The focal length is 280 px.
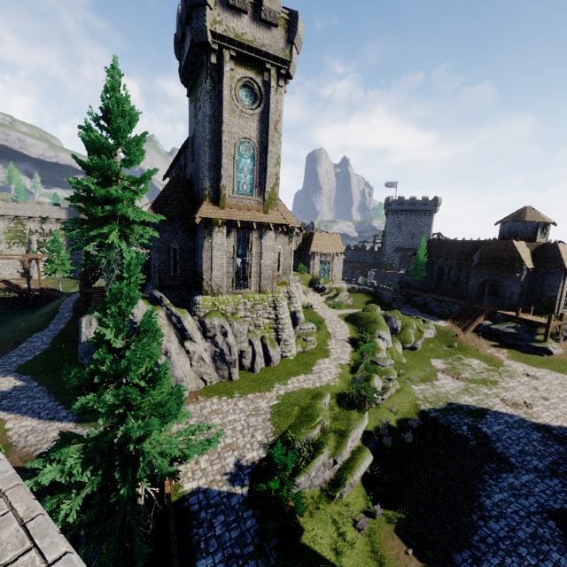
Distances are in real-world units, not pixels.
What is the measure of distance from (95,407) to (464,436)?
21001mm

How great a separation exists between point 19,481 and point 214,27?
77.3 ft

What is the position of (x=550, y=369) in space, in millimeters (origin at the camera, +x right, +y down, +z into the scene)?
(27294, 8826, 28969)

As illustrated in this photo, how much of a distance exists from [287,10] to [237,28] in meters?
4.28

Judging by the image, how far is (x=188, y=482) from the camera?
12.4 meters

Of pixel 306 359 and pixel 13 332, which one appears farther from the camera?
pixel 13 332

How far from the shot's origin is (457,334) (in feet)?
113

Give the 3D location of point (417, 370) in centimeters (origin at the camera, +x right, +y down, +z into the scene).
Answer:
(1253, 815, 2647)

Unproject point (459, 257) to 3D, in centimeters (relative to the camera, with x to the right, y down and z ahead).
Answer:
(2815, -418, 4538)

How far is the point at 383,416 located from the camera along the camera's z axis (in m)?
19.0

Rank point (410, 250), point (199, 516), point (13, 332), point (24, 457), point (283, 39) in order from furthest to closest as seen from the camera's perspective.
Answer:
point (410, 250) → point (13, 332) → point (283, 39) → point (24, 457) → point (199, 516)

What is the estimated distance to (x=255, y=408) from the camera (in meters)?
16.5

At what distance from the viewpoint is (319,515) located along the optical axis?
11641mm

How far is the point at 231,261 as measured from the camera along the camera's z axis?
69.7 feet

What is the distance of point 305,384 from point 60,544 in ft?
62.1

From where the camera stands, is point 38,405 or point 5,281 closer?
point 38,405

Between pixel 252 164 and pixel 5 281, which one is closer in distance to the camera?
pixel 252 164

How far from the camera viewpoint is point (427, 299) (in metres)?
43.0

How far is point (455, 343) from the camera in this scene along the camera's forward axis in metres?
32.9

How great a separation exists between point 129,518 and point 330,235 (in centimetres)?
4472

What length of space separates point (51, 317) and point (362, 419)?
124ft

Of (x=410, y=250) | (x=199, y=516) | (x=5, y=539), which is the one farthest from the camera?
(x=410, y=250)

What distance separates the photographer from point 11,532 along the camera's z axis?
1.60 metres
